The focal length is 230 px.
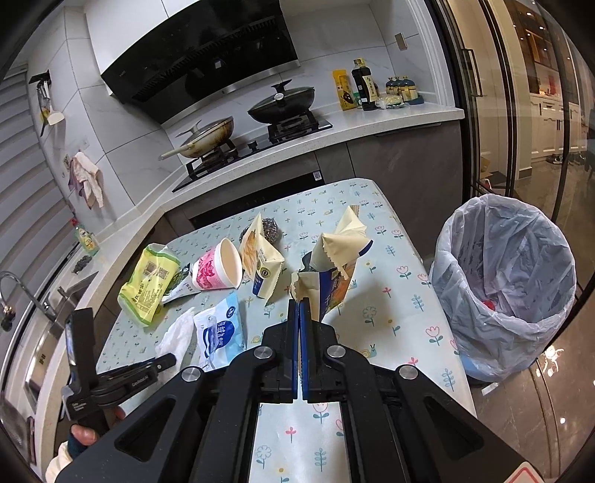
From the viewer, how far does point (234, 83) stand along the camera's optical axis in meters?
0.97

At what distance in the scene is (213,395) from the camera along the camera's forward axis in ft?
0.21

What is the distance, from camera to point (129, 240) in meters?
0.66

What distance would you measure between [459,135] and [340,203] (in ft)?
2.36

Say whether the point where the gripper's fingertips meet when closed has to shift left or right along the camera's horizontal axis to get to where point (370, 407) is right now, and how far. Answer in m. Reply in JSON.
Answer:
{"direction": "right", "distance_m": 0.019}

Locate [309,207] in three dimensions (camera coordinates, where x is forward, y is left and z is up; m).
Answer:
(0.489, -0.023, 0.090)

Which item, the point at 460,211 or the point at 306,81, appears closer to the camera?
the point at 460,211

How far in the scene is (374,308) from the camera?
0.828ft

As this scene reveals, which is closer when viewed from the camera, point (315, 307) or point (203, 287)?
point (315, 307)

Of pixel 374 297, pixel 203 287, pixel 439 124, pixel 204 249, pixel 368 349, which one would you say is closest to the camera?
pixel 368 349

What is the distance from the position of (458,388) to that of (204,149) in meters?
1.13

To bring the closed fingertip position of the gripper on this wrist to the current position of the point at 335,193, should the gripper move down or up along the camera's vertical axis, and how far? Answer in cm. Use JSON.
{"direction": "up", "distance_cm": 16.3}

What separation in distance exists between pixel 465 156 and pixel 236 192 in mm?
983

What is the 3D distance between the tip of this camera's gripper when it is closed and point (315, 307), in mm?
12

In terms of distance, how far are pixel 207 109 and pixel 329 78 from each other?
28.24 inches

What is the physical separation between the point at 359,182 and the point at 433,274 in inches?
11.67

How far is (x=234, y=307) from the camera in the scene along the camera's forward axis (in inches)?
12.10

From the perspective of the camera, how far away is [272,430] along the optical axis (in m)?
0.18

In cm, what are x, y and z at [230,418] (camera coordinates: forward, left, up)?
(4.9, 1.9, -4.6)

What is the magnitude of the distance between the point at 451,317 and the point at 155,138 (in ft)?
4.96

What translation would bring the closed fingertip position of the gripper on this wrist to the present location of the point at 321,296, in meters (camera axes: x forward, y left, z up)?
(0.007, -0.012, 0.009)

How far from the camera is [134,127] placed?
0.86 metres

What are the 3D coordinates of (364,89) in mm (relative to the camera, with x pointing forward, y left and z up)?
(834, -299, 732)

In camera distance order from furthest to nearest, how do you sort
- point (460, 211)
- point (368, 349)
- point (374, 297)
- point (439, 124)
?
point (439, 124) > point (460, 211) > point (374, 297) > point (368, 349)

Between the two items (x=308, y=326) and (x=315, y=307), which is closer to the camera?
(x=308, y=326)

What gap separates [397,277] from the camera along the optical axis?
0.27 meters

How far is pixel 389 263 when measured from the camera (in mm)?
294
